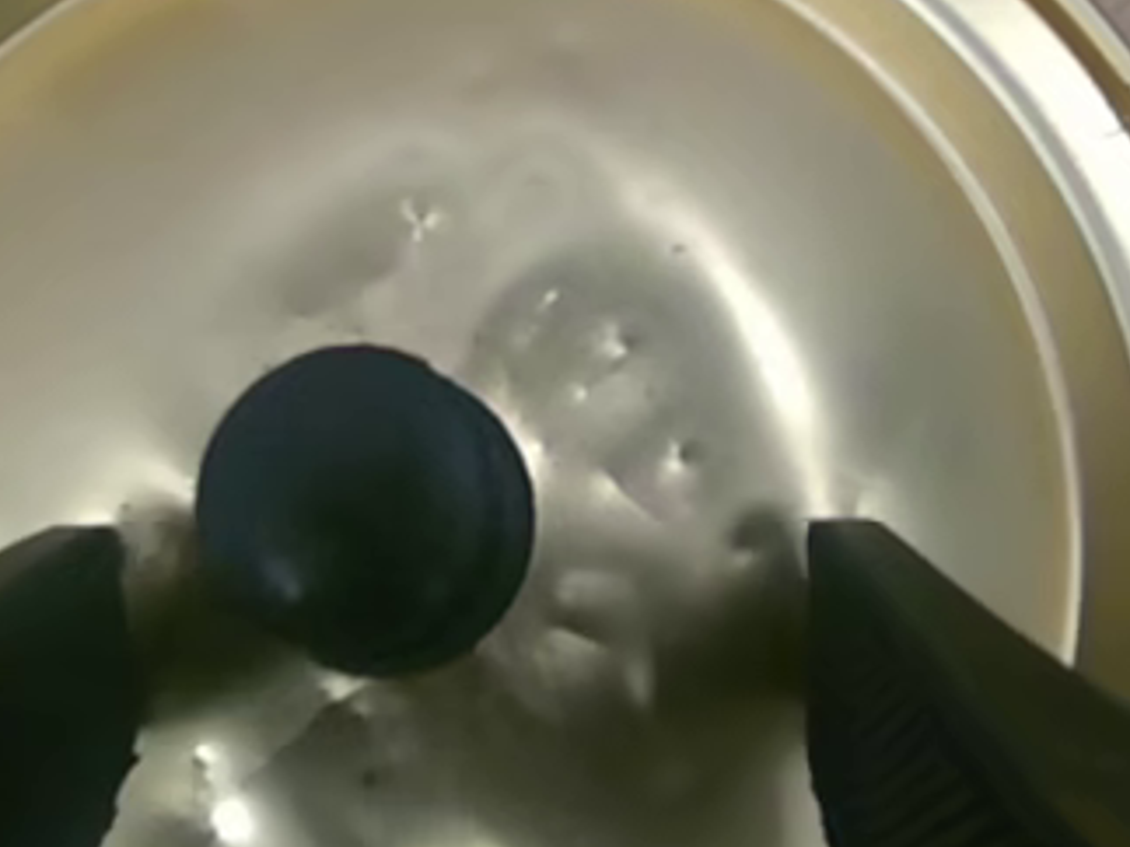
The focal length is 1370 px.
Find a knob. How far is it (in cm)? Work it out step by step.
Location: (365, 505)
Endpoints: (289, 642), (445, 377)
Size in the image = √((445 − 289)² + (642 − 377)²) = 308 px
Actual size ≈ 2.4 cm
Distance from the camera = focal length × actual size ÷ size in the image = 1370 × 2.4 ÷ 308 = 10.7 cm
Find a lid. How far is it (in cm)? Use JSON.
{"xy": [519, 71], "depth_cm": 14.2}
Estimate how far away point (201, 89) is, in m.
0.143
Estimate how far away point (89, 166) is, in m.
0.141
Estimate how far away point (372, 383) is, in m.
0.106
